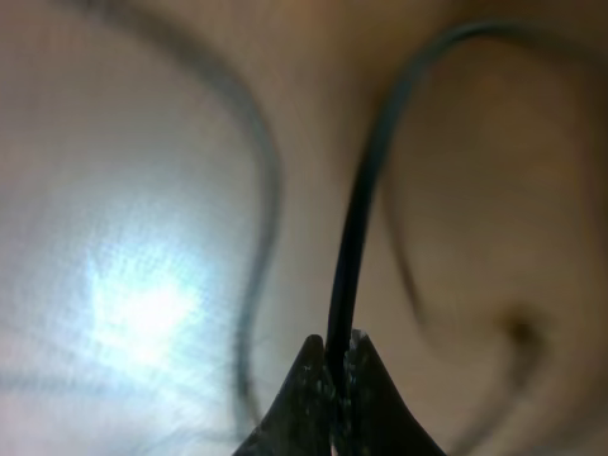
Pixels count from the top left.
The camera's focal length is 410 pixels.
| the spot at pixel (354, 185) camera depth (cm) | 19.8 |
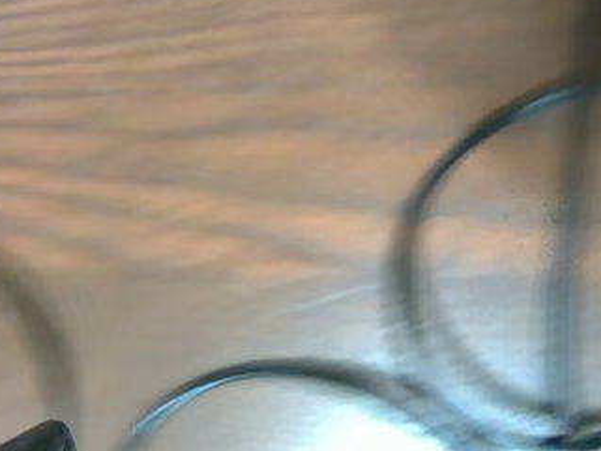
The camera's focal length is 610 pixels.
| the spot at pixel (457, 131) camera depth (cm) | 19.0 |
